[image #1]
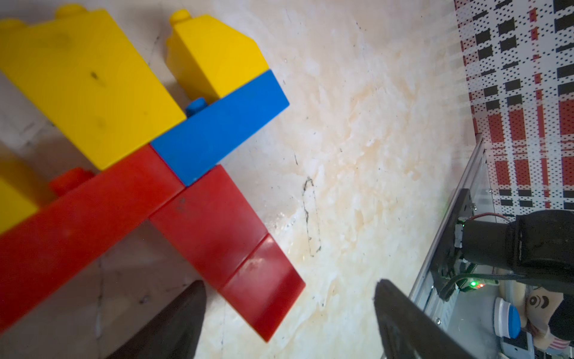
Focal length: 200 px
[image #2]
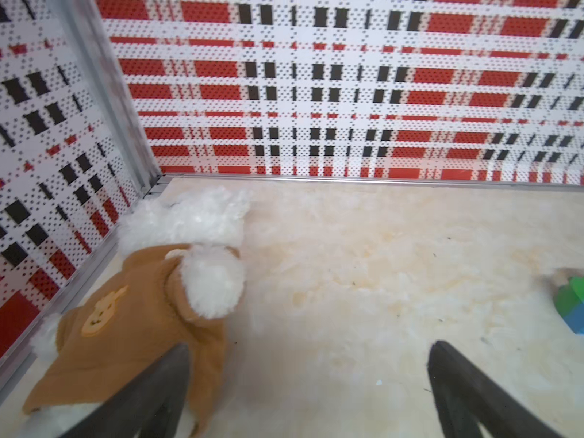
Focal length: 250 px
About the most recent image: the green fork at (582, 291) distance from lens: 248 millimeters.
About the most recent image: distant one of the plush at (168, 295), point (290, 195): Point (290, 195).
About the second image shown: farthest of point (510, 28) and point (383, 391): Point (510, 28).
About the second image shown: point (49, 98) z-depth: 348 millimeters.
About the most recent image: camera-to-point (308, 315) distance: 277 millimeters.
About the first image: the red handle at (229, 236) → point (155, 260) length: 43 millimeters.
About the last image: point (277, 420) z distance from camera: 209 millimeters.
